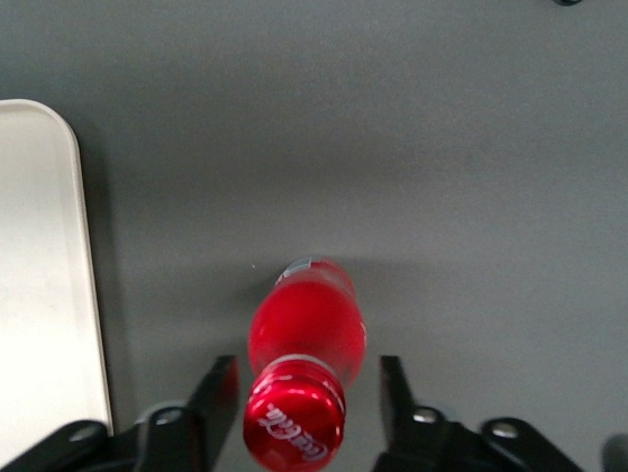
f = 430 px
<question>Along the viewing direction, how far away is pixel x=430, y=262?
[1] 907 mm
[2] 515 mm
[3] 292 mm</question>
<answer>[3]</answer>
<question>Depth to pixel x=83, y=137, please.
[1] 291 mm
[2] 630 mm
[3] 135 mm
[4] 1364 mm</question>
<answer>[1]</answer>
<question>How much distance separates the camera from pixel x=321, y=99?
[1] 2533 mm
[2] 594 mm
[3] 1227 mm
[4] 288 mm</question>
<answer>[4]</answer>
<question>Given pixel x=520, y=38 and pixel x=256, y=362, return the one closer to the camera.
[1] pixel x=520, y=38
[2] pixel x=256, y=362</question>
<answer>[2]</answer>
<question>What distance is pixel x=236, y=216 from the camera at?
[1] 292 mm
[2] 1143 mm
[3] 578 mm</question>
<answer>[1]</answer>
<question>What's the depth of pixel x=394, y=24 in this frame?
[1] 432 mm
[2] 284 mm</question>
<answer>[2]</answer>
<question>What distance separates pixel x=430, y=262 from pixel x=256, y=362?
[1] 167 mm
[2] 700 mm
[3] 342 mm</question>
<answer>[1]</answer>
